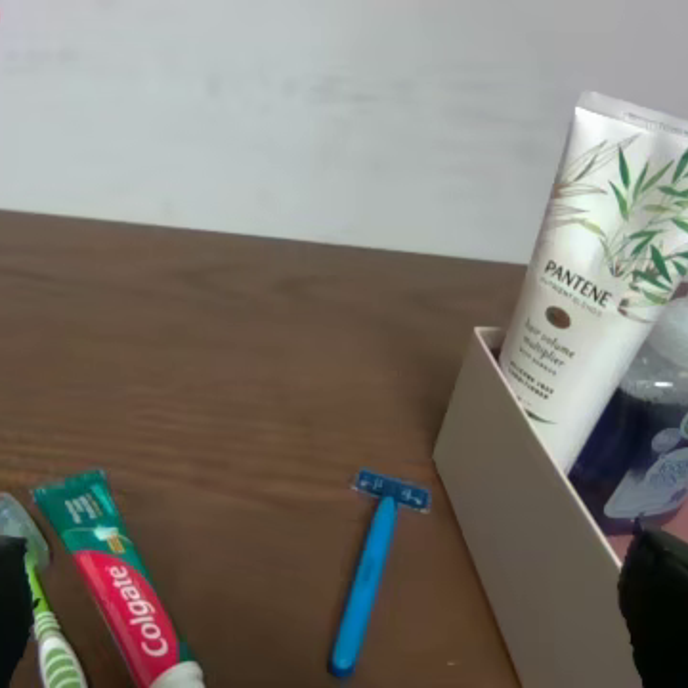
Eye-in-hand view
(1) With the camera turned upside down around its lens axis, which side of the blue razor at [396, 494] would the green-white toothbrush at [6, 518] be on, left or right? Return JSON.
Solution: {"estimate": "right"}
(2) A bar sliding in from the right side of the image would reach which one last, the blue razor at [396, 494] or the green-white toothbrush at [6, 518]? Return JSON.
Solution: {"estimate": "the green-white toothbrush"}
(3) Is the gripper's horizontal pixel coordinate larger or smaller than the toothpaste at [73, 499]'s, when x is measured from the left edge of the camera image? Return JSON.
Solution: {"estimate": "larger"}
(4) If this photo were rotated 180 degrees, would the toothpaste at [73, 499] end up right of centre? Return JSON.
Solution: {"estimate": "yes"}
